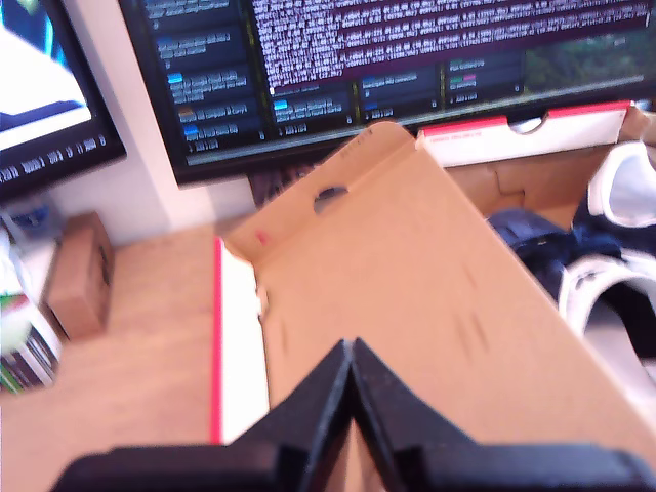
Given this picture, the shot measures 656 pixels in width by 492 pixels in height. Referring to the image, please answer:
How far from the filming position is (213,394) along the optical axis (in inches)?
12.23

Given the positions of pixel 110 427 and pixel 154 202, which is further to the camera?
pixel 154 202

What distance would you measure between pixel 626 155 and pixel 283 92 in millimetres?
294

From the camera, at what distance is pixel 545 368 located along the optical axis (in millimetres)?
219

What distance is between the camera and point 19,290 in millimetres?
383

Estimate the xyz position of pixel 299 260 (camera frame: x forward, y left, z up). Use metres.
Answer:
(0.416, 0.036, -0.005)

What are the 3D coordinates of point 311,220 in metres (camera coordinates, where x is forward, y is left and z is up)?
(0.445, 0.027, 0.033)

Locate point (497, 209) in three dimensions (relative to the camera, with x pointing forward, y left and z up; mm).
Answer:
(496, -169, 49)

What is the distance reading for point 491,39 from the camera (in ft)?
1.33

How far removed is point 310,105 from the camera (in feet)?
1.32

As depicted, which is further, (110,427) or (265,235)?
(265,235)

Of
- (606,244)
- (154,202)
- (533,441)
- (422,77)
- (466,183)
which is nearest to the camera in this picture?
(533,441)

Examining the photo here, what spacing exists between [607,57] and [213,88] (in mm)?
358

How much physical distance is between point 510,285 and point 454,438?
195 millimetres

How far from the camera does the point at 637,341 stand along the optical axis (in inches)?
12.50

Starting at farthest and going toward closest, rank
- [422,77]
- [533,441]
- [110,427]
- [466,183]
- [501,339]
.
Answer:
[466,183] > [422,77] > [110,427] > [501,339] > [533,441]

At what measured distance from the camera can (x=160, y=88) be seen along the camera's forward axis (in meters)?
0.37

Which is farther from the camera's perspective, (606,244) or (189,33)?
(189,33)

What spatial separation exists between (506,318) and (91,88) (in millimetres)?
394

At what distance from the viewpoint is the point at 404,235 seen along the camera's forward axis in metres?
0.34

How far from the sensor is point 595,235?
1.090 feet

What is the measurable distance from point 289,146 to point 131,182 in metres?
0.21

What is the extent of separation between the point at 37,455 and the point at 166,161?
12.21 inches
